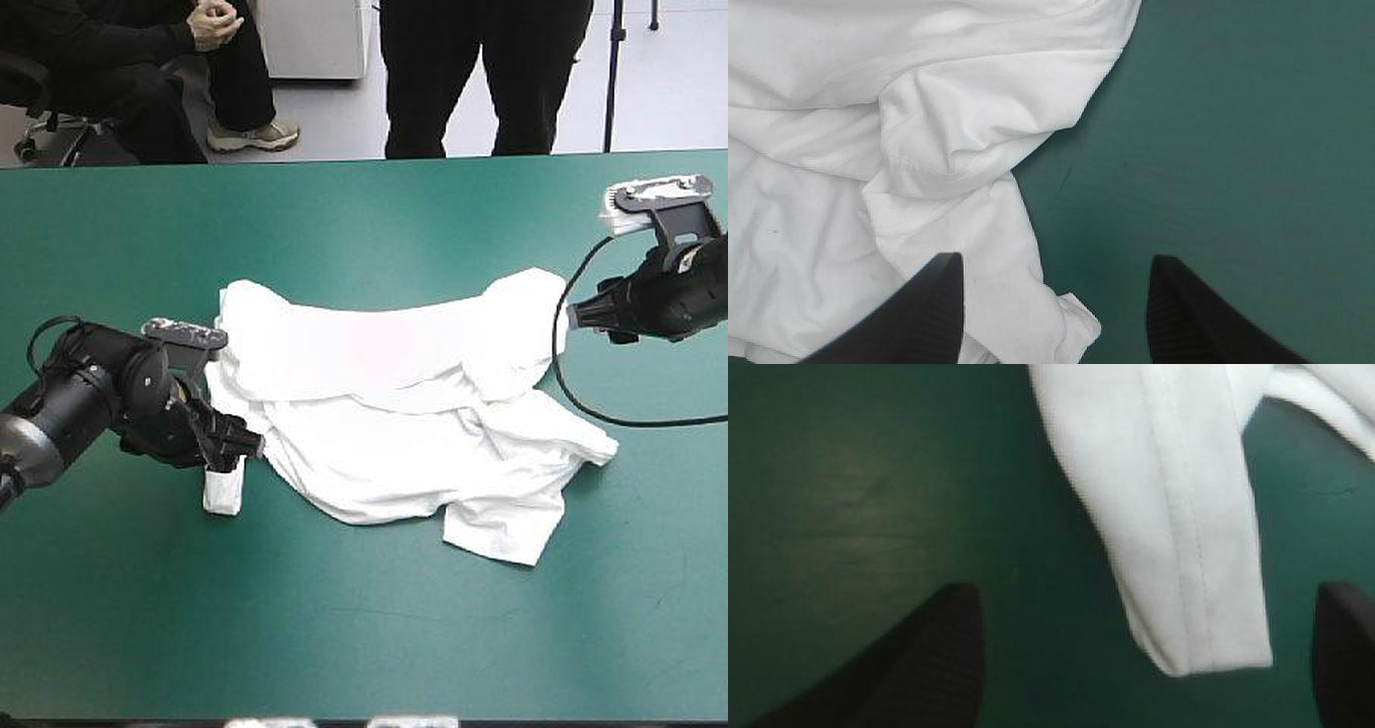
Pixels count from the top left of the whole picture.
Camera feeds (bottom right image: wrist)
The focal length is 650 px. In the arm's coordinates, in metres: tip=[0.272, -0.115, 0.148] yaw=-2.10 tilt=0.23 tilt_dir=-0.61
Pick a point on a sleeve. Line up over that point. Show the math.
Sleeve: at (1184, 556)
Spot straight below the gripper: (1148, 557)
Error right in the picture ≈ 0.009 m
Error up in the picture ≈ -0.002 m
Picture right, in the arm's axes = (cos(yaw), sin(yaw)) = (cos(-2.10), sin(-2.10)) = (-0.505, -0.863)
Picture up, in the arm's axes = (-sin(yaw), cos(yaw)) = (0.863, -0.505)
Move = error right × picture right + error up × picture up = 0.009 × (-0.505, -0.863) + (-0.002) × (0.863, -0.505) = (-0.006, -0.007) m
Target = tip + move = (0.272, -0.115) + (-0.006, -0.007) = (0.266, -0.122) m
Length of the move = √((-0.006)² + (-0.007)²) = 0.009 m
Lined up before the move (within 0.02 m)? 0.009 < 0.02, so yes
